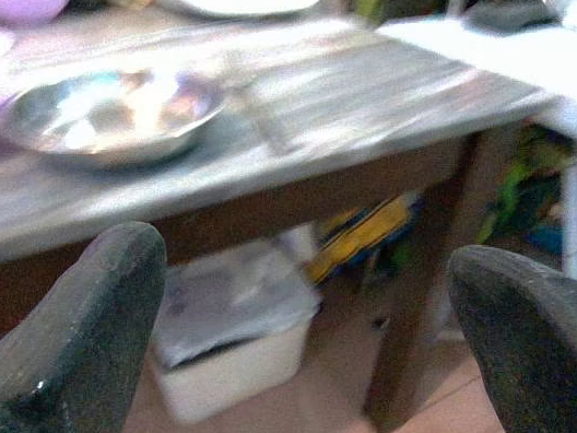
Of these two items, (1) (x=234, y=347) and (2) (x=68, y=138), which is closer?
(2) (x=68, y=138)

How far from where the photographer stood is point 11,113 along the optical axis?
0.303 meters

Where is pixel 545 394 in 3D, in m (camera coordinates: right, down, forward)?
(0.041, 0.028, 0.070)

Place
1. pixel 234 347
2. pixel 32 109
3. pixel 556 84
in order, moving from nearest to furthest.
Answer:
pixel 32 109
pixel 556 84
pixel 234 347

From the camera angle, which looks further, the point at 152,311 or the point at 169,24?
the point at 169,24

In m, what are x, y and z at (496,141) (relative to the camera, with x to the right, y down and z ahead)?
(0.222, -0.080, 0.480)

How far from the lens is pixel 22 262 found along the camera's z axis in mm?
279

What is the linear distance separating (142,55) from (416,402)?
83.8 centimetres

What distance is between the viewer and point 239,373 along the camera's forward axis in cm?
84.3

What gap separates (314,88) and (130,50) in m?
0.237

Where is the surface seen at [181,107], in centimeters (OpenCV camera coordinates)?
(-8.6, -8.8, 36.1)

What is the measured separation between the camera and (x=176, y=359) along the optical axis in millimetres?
719

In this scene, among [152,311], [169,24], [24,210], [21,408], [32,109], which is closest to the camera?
[21,408]

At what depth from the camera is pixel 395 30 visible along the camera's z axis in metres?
0.610

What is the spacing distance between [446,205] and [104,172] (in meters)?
0.390

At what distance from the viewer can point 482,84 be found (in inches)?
17.56

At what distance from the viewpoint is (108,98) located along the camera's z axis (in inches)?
13.89

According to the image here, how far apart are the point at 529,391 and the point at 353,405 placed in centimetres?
92.7

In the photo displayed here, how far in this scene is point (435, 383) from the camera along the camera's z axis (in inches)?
38.10

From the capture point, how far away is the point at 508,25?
0.639 m

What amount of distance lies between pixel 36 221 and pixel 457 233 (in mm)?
458

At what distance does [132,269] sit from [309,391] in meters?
0.940

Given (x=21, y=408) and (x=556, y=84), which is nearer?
(x=21, y=408)
